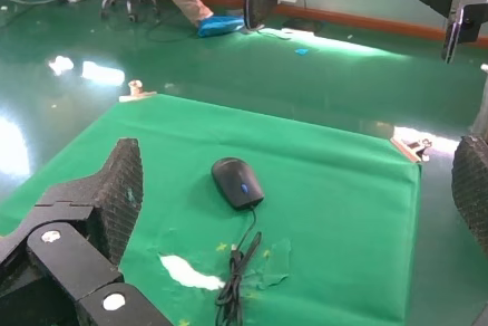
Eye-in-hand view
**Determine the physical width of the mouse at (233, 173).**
around 2in

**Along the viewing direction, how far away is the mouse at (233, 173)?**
around 29in

